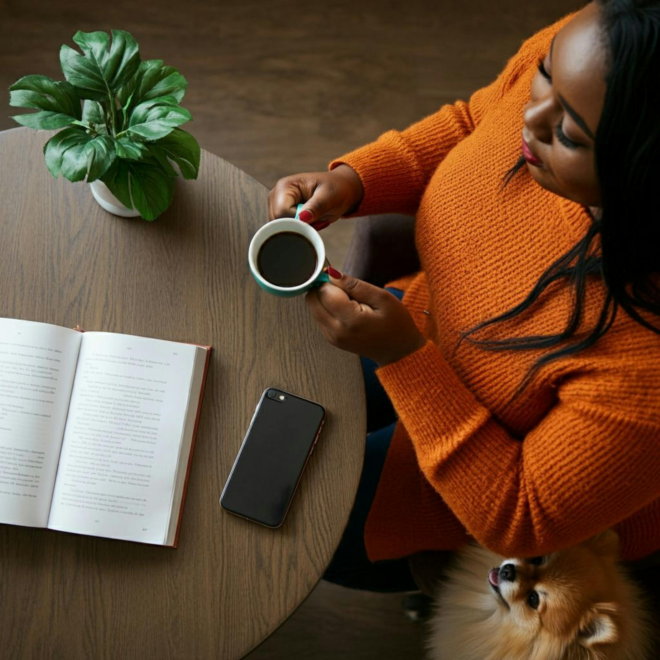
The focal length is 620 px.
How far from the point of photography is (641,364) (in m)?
0.79

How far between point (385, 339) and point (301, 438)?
0.20m

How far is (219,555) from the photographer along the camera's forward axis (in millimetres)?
904

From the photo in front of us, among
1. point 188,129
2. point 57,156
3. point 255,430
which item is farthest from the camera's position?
point 188,129

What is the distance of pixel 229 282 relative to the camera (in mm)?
1010

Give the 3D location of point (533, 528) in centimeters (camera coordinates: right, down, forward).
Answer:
(29, 28, 88)

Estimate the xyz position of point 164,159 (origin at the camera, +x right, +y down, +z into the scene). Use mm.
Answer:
(-234, -240, 870)

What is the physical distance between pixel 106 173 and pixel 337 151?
1.10m

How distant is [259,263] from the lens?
88 cm

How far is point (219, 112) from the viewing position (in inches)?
72.6

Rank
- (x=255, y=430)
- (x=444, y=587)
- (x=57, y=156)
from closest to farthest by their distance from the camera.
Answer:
(x=57, y=156) < (x=255, y=430) < (x=444, y=587)

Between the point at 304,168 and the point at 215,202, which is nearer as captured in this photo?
the point at 215,202

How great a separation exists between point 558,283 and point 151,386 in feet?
2.00

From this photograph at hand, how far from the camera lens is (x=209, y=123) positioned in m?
1.83

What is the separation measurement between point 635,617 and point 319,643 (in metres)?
0.85

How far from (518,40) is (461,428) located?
1.56m

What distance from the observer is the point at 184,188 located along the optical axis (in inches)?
41.1

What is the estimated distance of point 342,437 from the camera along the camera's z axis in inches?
37.8

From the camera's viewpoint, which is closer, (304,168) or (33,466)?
(33,466)

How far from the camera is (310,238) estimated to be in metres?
0.88

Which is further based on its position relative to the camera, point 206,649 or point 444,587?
point 444,587

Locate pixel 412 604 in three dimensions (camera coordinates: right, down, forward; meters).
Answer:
(0.21, 0.70, 1.57)

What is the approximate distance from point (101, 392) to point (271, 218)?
372mm
